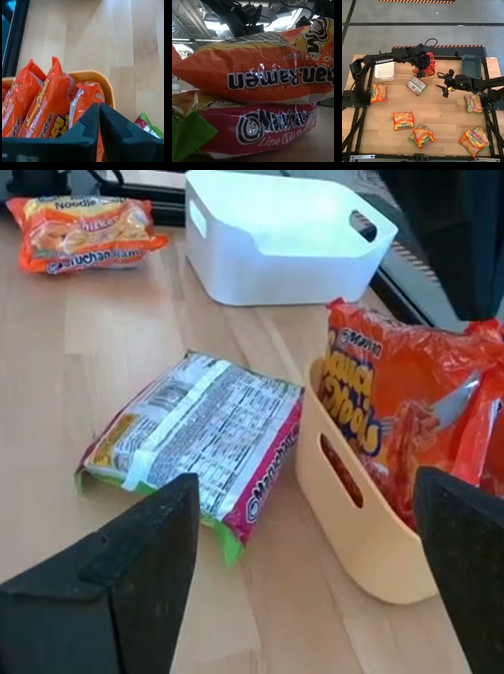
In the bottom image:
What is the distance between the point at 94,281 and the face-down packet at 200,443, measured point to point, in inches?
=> 10
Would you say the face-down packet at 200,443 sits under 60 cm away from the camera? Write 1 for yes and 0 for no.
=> 1
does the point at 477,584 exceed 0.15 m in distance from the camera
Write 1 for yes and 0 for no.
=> 0
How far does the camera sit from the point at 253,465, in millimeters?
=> 261
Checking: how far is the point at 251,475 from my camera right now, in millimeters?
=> 257
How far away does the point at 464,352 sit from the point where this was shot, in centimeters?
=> 19
